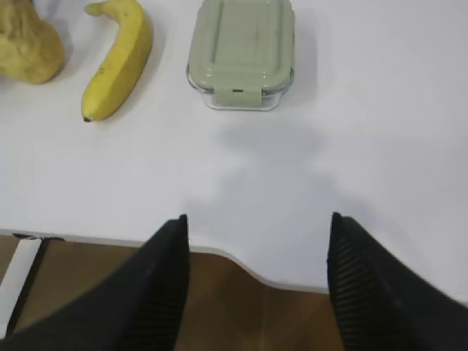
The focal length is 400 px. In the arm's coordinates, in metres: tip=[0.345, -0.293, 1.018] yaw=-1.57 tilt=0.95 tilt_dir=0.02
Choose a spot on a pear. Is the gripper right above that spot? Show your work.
Pear: pixel (27, 46)
Going straight down, the gripper lands at: (259, 334)
Gap right in the picture ≈ -0.236 m
Gap up in the picture ≈ 0.275 m
Picture right, in the arm's axes = (cos(yaw), sin(yaw)) = (cos(-1.57), sin(-1.57)) = (0.001, -1.000)
Picture up, in the arm's axes = (-sin(yaw), cos(yaw)) = (1.000, 0.001)
Move = gap right · picture right + gap up · picture up = -0.236 · (0.001, -1.000) + 0.275 · (1.000, 0.001) = (0.275, 0.236) m
New position = tip + move = (0.345, -0.293) + (0.275, 0.236) = (0.620, -0.057) m
Distance to move = √(0.275² + 0.236²) = 0.362 m
Lined up (within 0.02 m)? 0.362 ≥ 0.02, so no
